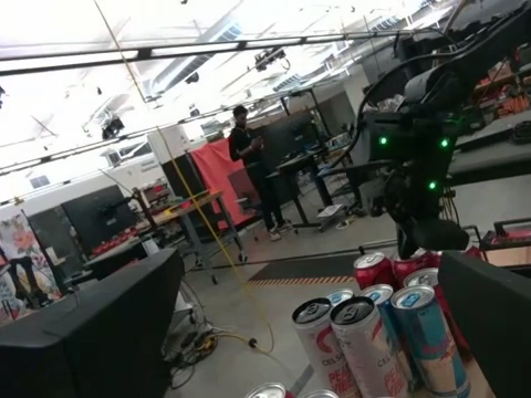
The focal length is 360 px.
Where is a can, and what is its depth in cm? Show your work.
Position in the image: (419, 313)
Opposite edges: (412, 352), (450, 336)
Span in the image = √((450 - 412)² + (352 - 336)²) = 41 px
True span ≈ 4.7 cm
Distance = focal length × true span / span in the image = 360 × 4.7 / 41 = 41.3 cm
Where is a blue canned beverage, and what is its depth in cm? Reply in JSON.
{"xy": [379, 292], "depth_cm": 46.5}
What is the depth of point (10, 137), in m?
4.668
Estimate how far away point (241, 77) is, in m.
5.397
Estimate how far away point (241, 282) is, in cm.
379.4
